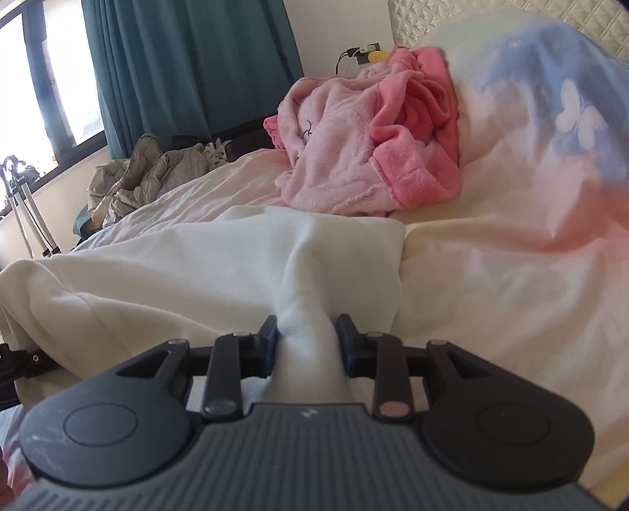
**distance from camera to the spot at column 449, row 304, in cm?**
17.3 centimetres from the camera.

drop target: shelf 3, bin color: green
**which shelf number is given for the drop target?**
shelf 3

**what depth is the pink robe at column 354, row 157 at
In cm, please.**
Looks like 30.9 centimetres.

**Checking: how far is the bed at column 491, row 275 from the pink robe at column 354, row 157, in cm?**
Roughly 19.6 centimetres.

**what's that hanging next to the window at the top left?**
it's a teal-blue curtain.

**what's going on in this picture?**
a black gripper is holding a piece of white fabric over a bed with pastel bedding, with some crumpled clothes and a window in the background.

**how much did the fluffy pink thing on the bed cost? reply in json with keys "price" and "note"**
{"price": null, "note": "can't tell the price from a photo"}

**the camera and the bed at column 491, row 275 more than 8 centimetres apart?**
yes

